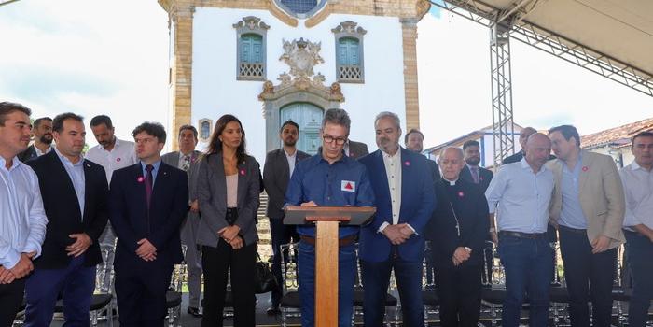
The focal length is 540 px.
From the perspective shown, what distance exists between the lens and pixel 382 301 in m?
4.21

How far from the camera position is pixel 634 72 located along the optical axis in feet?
43.4

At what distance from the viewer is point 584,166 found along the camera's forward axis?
493 cm

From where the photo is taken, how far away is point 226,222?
4312 millimetres

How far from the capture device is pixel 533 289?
15.6 ft

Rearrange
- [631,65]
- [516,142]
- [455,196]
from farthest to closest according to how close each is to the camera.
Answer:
[516,142] → [631,65] → [455,196]

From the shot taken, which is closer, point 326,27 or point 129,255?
point 129,255

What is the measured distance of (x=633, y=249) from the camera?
5.09m

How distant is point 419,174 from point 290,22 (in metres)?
13.9

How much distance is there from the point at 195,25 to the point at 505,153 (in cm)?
998

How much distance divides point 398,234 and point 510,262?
1.33 metres

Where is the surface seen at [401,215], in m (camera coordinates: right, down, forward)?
(0.60, 0.41, 4.29)

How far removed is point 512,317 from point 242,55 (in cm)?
1379

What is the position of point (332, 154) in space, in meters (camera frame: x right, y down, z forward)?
(0.04, -0.06, 3.79)

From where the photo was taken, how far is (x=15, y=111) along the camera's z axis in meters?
3.50

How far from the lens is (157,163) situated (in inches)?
183

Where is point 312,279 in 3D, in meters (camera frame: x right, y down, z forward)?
(-0.10, 0.83, 3.85)

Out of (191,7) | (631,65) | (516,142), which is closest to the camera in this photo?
(631,65)

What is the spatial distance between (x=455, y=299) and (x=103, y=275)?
3.34 m

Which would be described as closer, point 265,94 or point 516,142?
point 265,94

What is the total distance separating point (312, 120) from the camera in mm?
17453

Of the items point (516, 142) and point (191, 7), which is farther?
point (516, 142)

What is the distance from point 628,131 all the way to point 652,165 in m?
18.7
